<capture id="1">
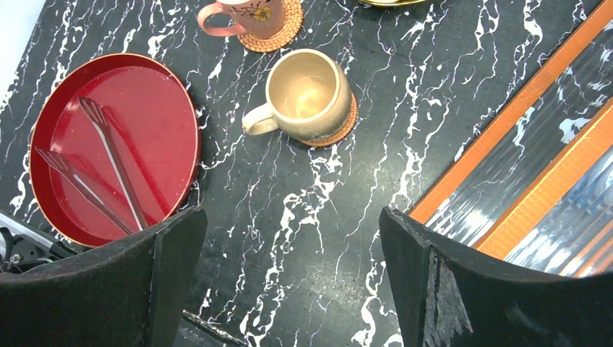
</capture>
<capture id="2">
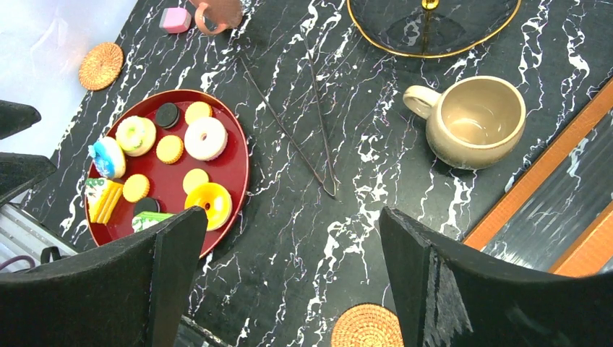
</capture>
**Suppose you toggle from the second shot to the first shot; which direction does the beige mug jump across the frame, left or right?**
Left.

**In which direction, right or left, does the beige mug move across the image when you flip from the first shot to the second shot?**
Right.

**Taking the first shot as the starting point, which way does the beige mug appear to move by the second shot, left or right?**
Right.

